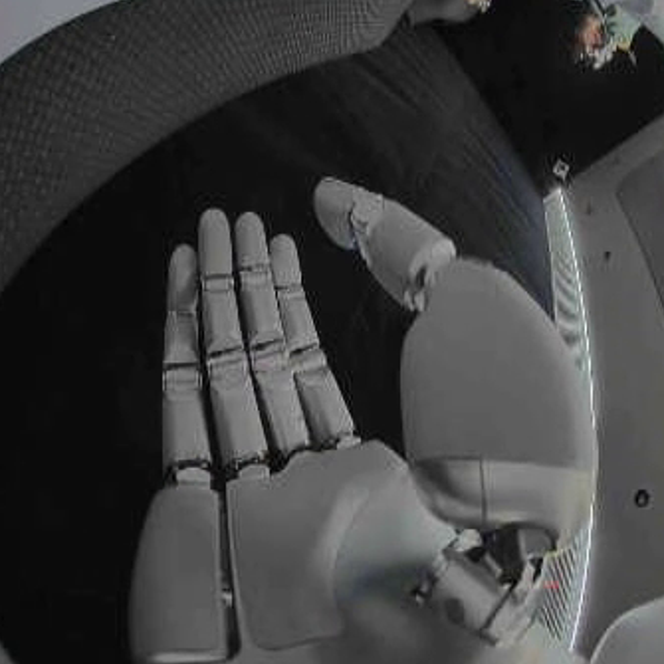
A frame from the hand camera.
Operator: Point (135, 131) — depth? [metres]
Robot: ~0.190 metres
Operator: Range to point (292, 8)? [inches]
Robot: ~9.0 inches
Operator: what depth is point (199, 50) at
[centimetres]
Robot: ~18.2 centimetres
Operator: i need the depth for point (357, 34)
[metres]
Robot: ~0.415 metres
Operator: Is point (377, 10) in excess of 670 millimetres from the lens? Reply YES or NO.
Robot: NO
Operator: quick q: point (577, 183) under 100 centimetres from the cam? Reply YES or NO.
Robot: NO
